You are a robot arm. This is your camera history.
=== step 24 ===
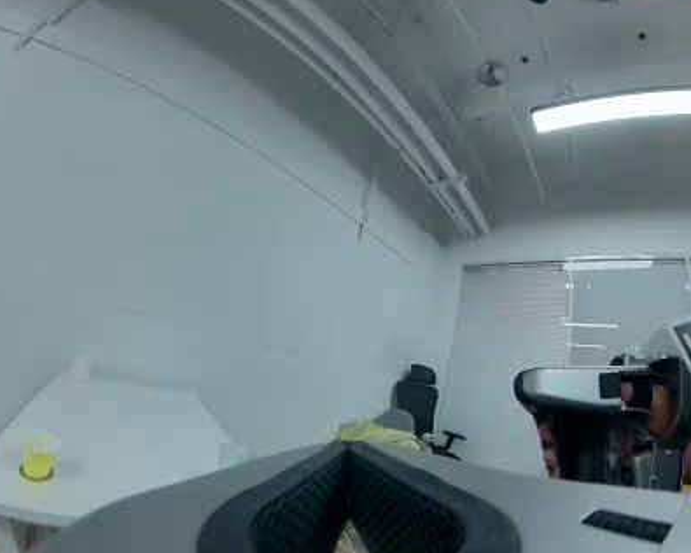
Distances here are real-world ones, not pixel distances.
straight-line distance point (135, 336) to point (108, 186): 2.2 ft.
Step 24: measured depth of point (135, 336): 3.1 ft.
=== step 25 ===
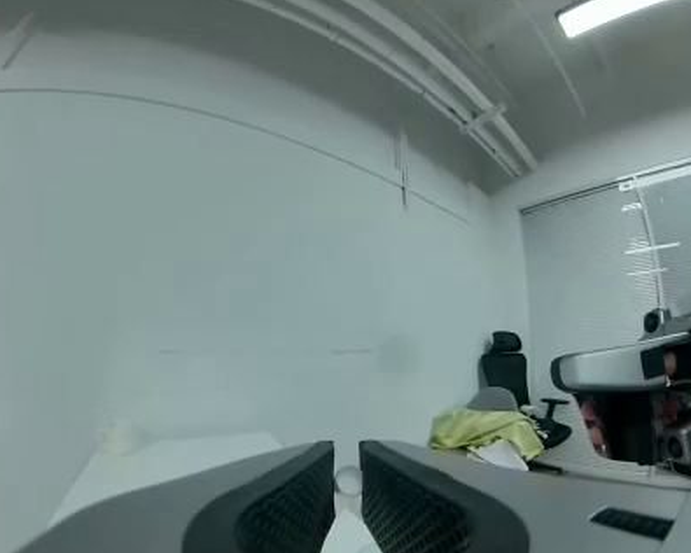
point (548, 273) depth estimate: 6.4 ft.
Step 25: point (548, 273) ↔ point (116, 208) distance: 9.2 ft.
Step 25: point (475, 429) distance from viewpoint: 4.3 ft.
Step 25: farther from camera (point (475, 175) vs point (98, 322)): Point (475, 175).
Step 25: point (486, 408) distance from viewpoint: 5.0 ft.
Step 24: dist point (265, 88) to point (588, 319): 9.7 ft.
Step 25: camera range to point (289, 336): 3.5 ft.
